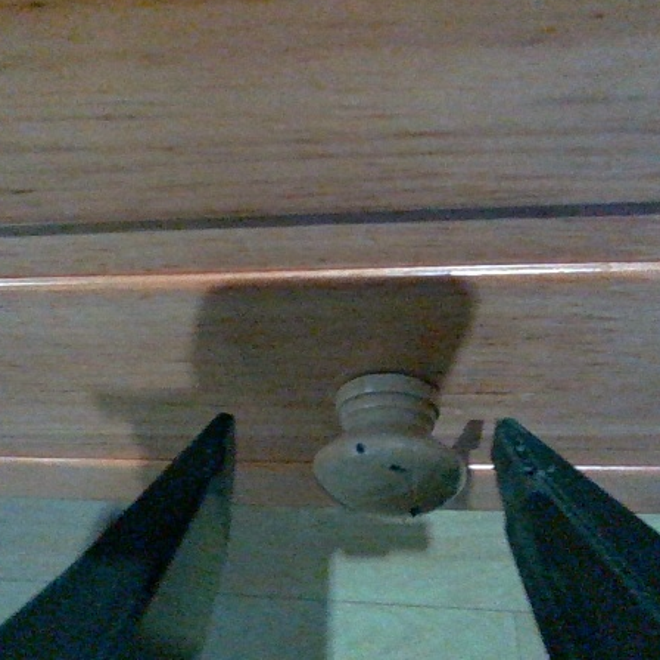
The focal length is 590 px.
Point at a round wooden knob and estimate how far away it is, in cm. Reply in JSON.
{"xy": [391, 451], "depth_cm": 9.0}
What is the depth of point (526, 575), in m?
0.088
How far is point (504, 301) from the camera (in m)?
0.086
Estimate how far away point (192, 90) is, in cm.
6.0
